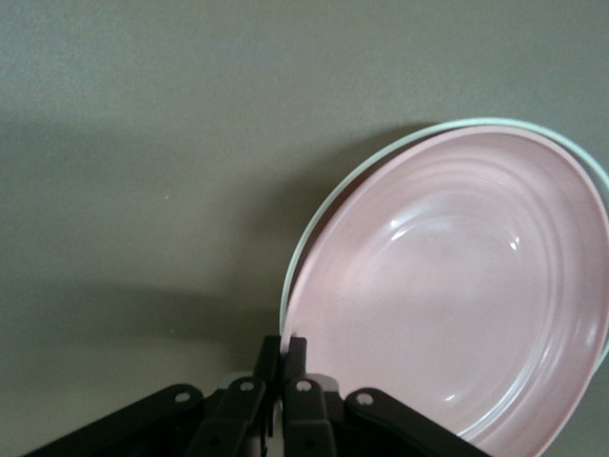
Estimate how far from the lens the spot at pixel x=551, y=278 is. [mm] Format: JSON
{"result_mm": 176}
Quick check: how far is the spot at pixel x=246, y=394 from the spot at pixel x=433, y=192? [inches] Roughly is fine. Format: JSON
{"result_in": 4}
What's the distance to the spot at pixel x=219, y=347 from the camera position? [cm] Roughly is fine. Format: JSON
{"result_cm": 20}
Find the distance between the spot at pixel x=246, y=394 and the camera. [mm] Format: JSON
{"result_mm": 114}
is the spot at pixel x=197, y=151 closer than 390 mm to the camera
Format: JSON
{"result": true}
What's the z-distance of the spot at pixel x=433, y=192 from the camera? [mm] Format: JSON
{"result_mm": 154}
